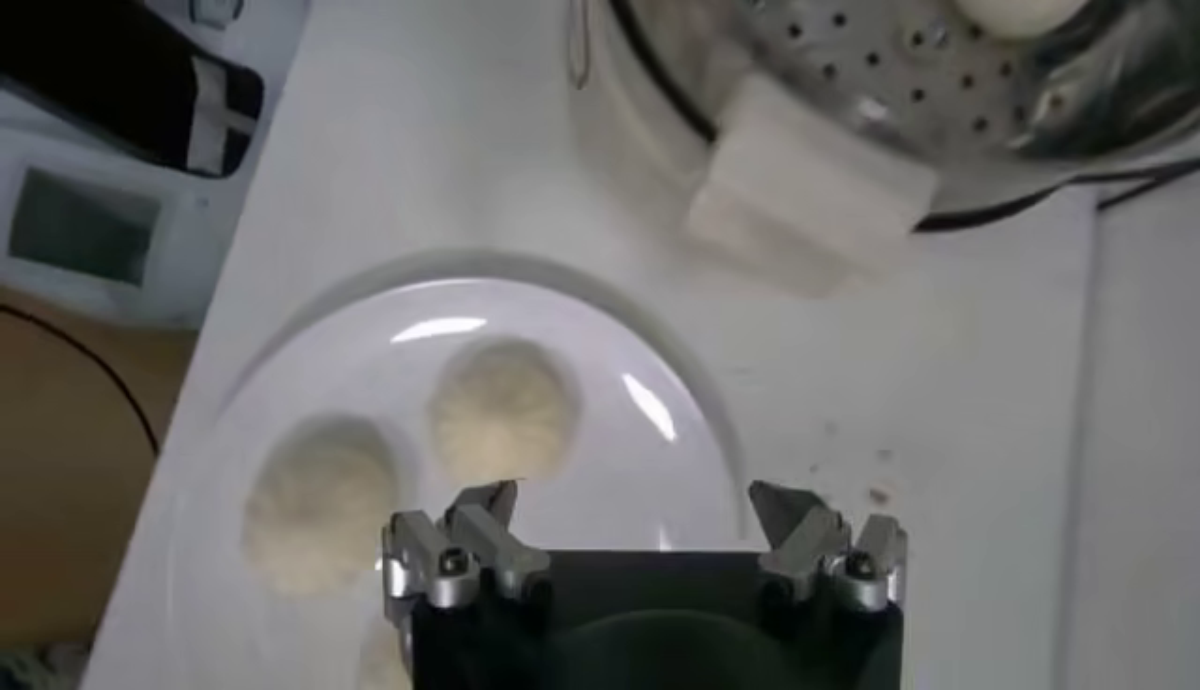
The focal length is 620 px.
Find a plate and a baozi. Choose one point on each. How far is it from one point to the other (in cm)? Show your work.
Plate: at (619, 469), depth ≈ 38.6 cm
Baozi: at (499, 407), depth ≈ 37.8 cm
Difference in the image plane ≈ 8.4 cm
Depth difference = 38.6 - 37.8 = 0.8 cm
Distance = sqrt(difference in the image plane^2 + depth difference^2) = sqrt(8.4^2 + 0.8^2) = 8.4 cm
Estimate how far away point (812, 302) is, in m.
0.429
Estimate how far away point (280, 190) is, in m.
0.377
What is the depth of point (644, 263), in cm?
41.1
